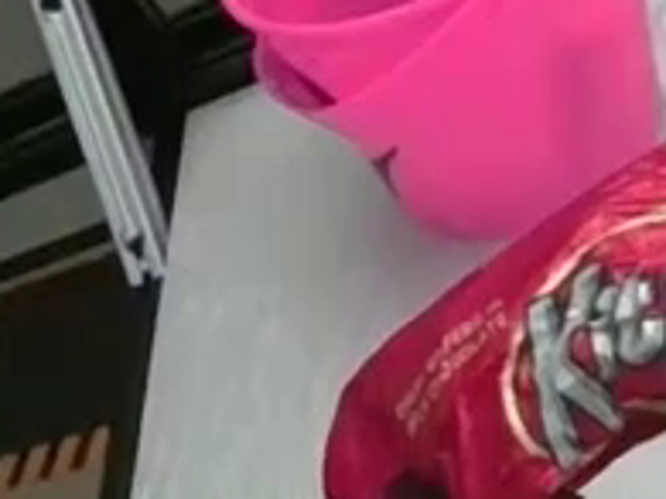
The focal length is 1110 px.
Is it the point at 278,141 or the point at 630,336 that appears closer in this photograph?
the point at 630,336

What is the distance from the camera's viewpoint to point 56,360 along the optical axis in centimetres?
197.2

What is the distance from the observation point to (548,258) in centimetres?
10.1

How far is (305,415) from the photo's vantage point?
405 mm

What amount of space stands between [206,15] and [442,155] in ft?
0.790

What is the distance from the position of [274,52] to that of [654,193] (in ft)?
0.980

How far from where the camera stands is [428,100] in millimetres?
351

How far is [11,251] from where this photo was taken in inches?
90.93

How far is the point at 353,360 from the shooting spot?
0.413 meters

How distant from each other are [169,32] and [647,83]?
25.8 centimetres

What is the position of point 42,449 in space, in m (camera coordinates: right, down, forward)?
(-0.473, 0.330, 1.818)

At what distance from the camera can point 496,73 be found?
34.5 cm

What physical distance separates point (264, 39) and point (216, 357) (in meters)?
0.131

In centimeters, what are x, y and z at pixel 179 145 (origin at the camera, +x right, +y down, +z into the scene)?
(-7.6, -5.1, 56.7)

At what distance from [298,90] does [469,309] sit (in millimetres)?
280

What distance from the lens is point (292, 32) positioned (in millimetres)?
349

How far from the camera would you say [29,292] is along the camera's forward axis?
2164mm

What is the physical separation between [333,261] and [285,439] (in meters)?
0.085

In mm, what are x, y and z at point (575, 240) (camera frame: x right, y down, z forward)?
(22, -1, 100)
